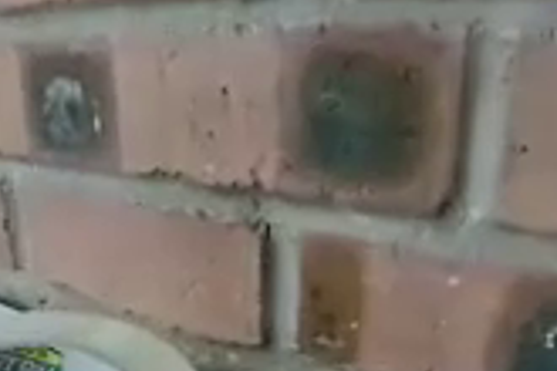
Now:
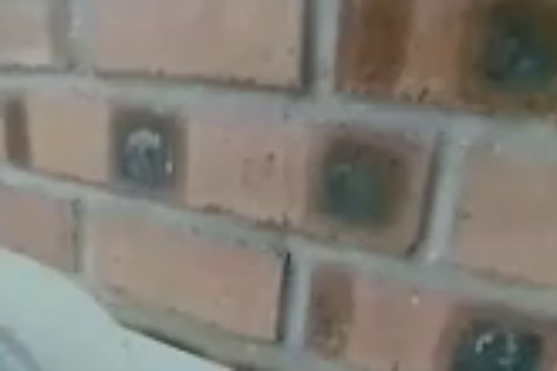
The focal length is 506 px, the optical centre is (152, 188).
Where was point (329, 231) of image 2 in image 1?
[319, 189]
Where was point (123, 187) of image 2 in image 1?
[48, 156]
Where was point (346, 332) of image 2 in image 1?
[355, 330]
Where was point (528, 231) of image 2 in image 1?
out of view
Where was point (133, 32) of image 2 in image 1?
out of view
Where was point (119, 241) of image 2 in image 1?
[57, 225]
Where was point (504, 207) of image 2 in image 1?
out of view
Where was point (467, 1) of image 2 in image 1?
out of view
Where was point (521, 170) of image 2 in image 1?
out of view
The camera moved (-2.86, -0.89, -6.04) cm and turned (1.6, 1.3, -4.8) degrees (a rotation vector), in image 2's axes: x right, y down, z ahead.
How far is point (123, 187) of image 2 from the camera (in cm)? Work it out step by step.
In image 1: (48, 156)
Lens distortion: small
With the camera's turn undone = (48, 156) rotated by (-1.6, -1.3, 4.8) degrees = (39, 161)
Disparity in x = 39 − 123 = -84 px
Pixels from centre = 39 − 152 = -113 px
Depth = (focal length × move right − pixels from centre × move ahead) ÷ disparity = (506 × (-2.86) − (-113) × (-6.04)) ÷ (-84) = (-1447.16 − 682.52) ÷ (-84) = -2129.68 ÷ (-84) = 25.4 cm
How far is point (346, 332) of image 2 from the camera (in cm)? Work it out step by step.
In image 1: (355, 330)
Lens distortion: too large to triangulate
Estimated depth ≈ 21.0 cm
